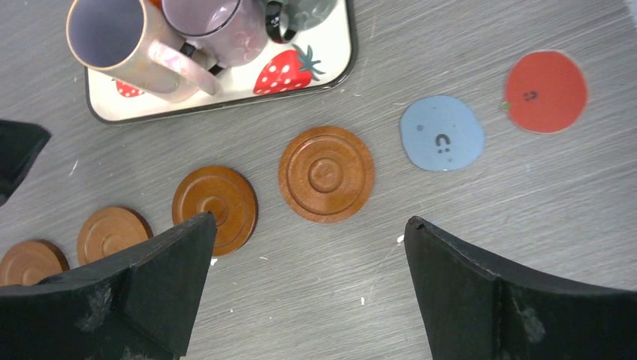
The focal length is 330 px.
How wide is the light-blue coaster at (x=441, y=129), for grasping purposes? 8.2 cm
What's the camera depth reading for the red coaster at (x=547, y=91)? 33.5 cm
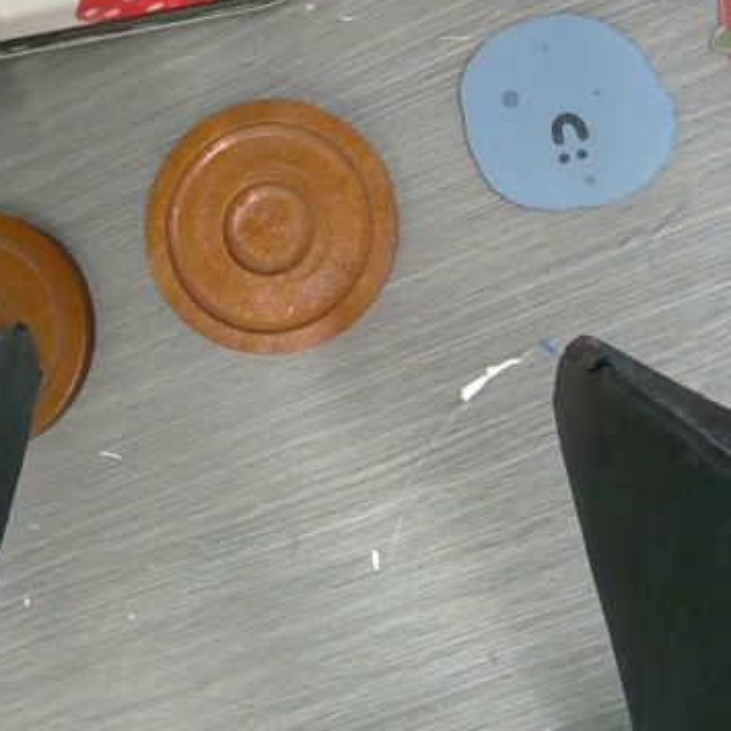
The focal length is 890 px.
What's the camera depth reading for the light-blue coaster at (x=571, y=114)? 37.3 cm
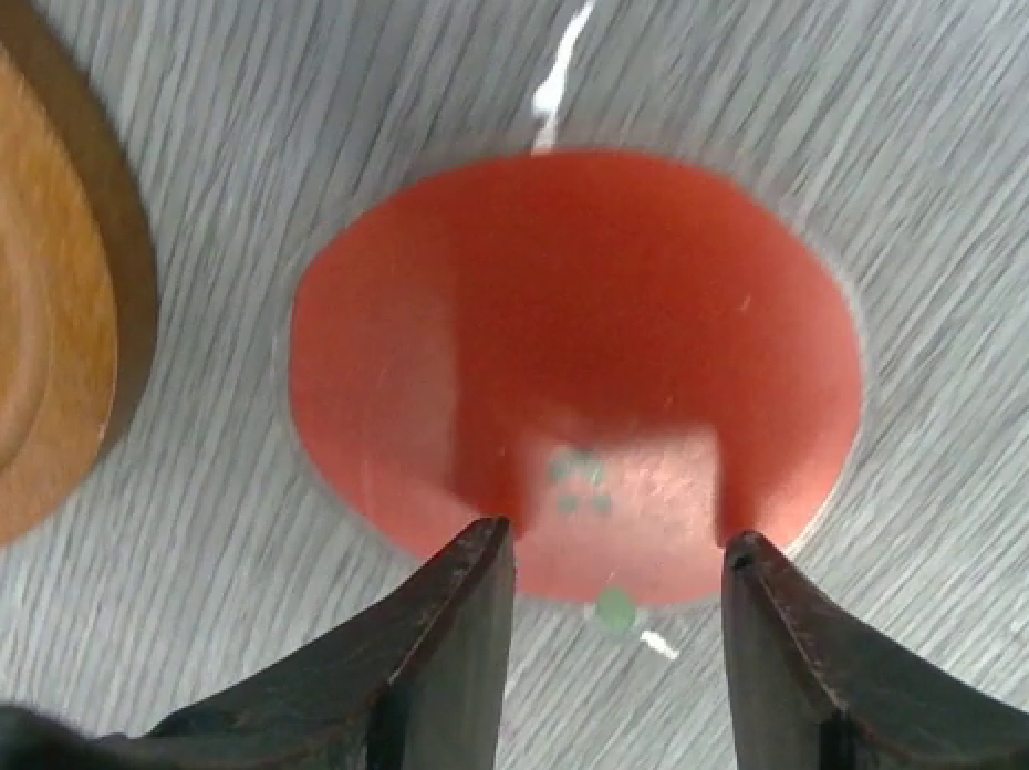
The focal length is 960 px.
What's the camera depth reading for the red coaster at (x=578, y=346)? 13.8 cm
